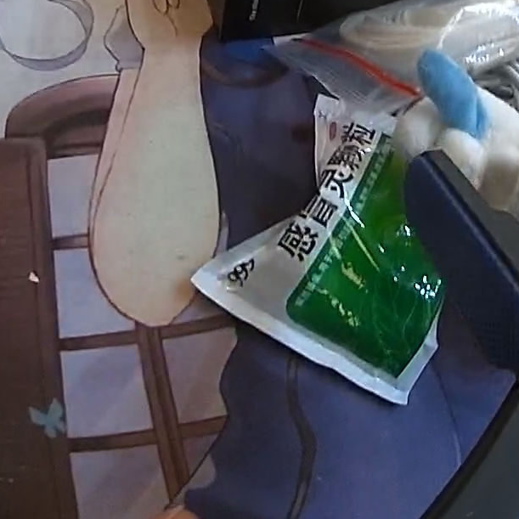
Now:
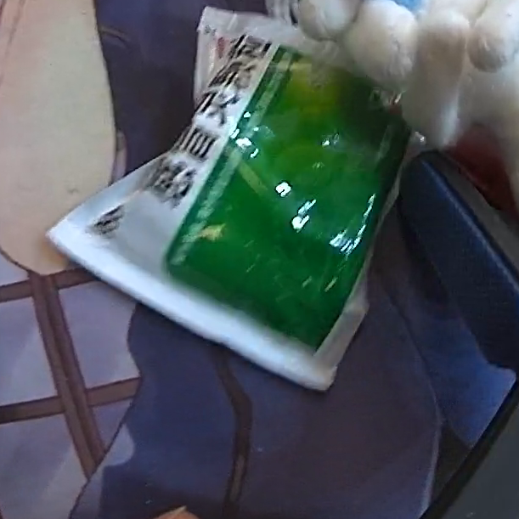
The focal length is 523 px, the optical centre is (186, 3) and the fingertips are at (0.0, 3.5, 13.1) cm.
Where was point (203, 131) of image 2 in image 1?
[326, 201]
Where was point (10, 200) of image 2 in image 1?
[121, 261]
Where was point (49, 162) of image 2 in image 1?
[159, 233]
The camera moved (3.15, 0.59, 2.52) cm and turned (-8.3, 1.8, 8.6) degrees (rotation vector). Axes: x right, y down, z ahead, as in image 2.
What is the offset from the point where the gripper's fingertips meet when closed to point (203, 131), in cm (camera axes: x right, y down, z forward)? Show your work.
In image 1: (326, 201)
Lens distortion: too large to triangulate
Estimated depth ≈ 10.7 cm
Right of the camera = (x − centre x) × depth / focal length = (203 − 186) × 10.7 / 523 = 0.3 cm
Down from the camera = (y − centre y) × depth / focal length = (131 − 3) × 10.7 / 523 = 2.6 cm
From the fingertips = (right, down, depth) − fingertips = (0.3, 2.6, 10.7) − (0.0, 3.5, 13.1) = (0.3, -0.9, -2.4) cm
Between the fingers? maybe
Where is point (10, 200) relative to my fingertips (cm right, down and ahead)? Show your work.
In image 1: (121, 261)
Lens distortion: too large to triangulate
Estimated depth ≈ 12.1 cm
Right of the camera ≈ -4.5 cm
Down from the camera ≈ 5.0 cm
From the fingertips = (right, down, depth) − fingertips = (-4.5, 5.0, 12.1) − (0.0, 3.5, 13.1) = (-4.5, 1.5, -1.0) cm
Between the fingers? maybe
